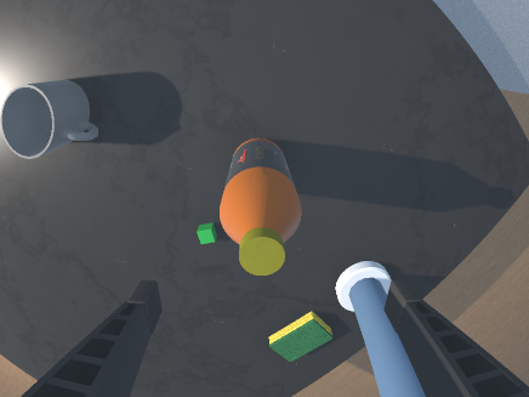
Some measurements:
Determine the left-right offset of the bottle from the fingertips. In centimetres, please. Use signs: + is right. -0.6
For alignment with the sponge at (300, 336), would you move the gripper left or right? right
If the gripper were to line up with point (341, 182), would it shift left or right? right
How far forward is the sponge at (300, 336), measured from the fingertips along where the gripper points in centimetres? 27.6
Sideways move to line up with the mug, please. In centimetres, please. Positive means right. -31.8
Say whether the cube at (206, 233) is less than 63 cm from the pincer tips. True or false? true
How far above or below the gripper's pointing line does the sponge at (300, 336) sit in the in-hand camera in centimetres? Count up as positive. -28.1
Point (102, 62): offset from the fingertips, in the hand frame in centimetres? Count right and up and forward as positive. -20.8, +14.7, +27.1
